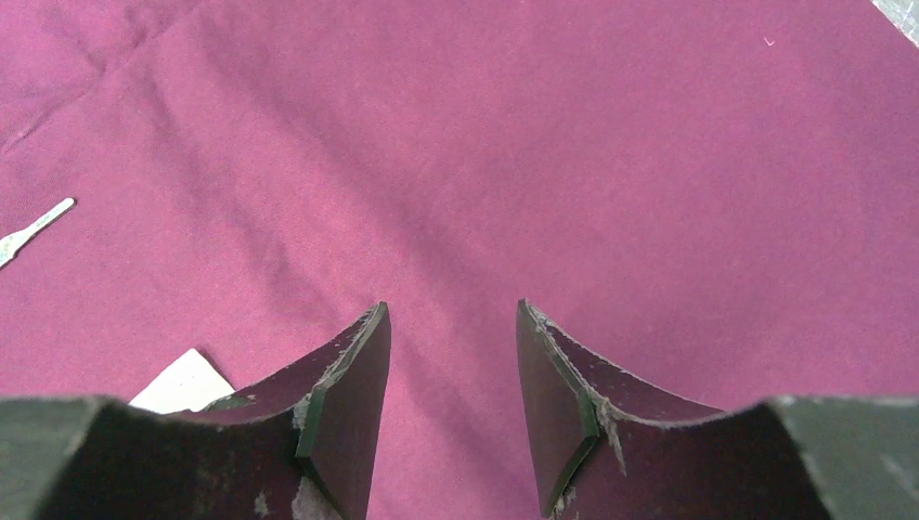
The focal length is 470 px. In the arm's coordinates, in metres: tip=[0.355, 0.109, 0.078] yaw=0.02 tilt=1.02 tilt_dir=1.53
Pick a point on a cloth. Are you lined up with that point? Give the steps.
Cloth: at (630, 161)
Where the gripper would land if lowered vertically: (439, 317)
Offset right in the image: about 0.094 m
Offset up in the image: about 0.076 m
Image right, in the arm's axes = (cos(yaw), sin(yaw)) = (cos(0.02), sin(0.02)) = (1.000, 0.020)
Image up, in the arm's axes = (-sin(yaw), cos(yaw)) = (-0.020, 1.000)
Move = offset right * image right + offset up * image up = 0.094 * (1.000, 0.020) + 0.076 * (-0.020, 1.000) = (0.092, 0.078) m
Goal = tip + move = (0.355, 0.109) + (0.092, 0.078) = (0.447, 0.187) m
Distance to move = sqrt(0.092^2 + 0.078^2) = 0.121 m
Lined up (within 0.02 m)? 0.121 >= 0.02, so no
